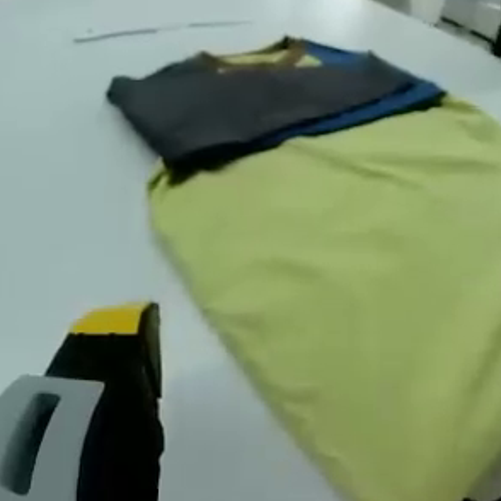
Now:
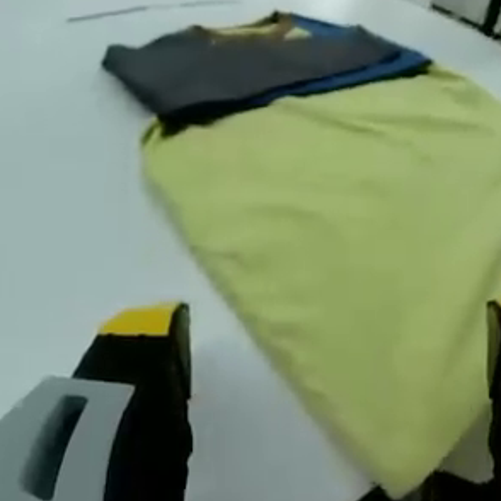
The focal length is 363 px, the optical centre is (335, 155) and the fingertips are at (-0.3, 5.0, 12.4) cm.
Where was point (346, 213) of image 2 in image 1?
[359, 268]
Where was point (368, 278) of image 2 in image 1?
[382, 337]
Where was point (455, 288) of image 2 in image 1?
[470, 337]
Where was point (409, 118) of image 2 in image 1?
[423, 158]
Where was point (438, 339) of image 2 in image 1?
[453, 388]
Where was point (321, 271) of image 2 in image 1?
[334, 334]
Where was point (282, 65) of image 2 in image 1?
[292, 100]
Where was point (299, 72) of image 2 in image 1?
[309, 108]
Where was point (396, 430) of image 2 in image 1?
[406, 484]
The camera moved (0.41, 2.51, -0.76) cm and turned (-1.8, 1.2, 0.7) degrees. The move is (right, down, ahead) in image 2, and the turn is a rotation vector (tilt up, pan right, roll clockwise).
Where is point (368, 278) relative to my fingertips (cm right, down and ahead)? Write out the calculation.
Match in image 1: (382, 337)
Lens distortion: too large to triangulate
Estimated depth: about 17.5 cm
Right of the camera: about 1.7 cm
Down from the camera: about 6.2 cm
Offset = (right, down, depth) - fingertips = (1.7, 6.2, 17.5) - (-0.3, 5.0, 12.4) = (2.0, 1.2, 5.1) cm
Would the fingertips close on that exact spot? no
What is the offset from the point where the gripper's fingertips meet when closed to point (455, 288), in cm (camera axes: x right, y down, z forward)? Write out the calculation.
Match in image 1: (470, 337)
Lens distortion: too large to triangulate
Estimated depth: about 17.9 cm
Right of the camera: about 6.5 cm
Down from the camera: about 7.2 cm
Offset = (right, down, depth) - fingertips = (6.5, 7.2, 17.9) - (-0.3, 5.0, 12.4) = (6.8, 2.2, 5.5) cm
Would the fingertips close on that exact spot? no
